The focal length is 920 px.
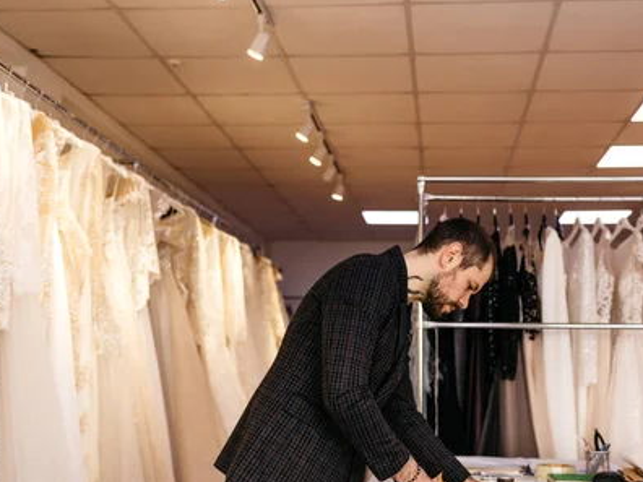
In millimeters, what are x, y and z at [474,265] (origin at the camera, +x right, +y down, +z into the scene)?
(358, 57, 2139)

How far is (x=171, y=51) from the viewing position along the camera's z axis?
4.53m

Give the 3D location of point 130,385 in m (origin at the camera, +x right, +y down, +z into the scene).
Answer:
(-0.71, 0.54, 3.44)

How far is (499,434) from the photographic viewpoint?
151 inches

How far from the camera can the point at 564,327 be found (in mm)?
3107

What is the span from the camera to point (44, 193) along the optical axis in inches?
115

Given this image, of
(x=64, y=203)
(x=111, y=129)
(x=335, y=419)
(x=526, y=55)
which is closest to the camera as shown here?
(x=335, y=419)

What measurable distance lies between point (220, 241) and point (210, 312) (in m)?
0.60

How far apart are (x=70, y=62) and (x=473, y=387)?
8.43 ft

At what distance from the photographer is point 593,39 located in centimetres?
416

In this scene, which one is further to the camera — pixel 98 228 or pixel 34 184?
pixel 98 228

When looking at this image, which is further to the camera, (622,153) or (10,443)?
(622,153)

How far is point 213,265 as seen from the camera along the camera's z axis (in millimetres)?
4689

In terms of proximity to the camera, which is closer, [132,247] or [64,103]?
[132,247]

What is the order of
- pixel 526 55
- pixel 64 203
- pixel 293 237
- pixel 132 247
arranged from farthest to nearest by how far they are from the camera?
pixel 293 237, pixel 526 55, pixel 132 247, pixel 64 203

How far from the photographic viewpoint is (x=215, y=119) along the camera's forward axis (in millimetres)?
5669

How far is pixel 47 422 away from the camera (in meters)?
2.61

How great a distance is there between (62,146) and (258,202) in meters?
5.26

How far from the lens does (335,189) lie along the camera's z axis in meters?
7.05

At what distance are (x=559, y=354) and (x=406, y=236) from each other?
651 centimetres

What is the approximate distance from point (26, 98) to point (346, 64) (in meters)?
1.56

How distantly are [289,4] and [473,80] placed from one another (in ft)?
4.30

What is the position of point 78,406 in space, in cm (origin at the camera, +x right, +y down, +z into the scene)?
(-78, 54, 301)
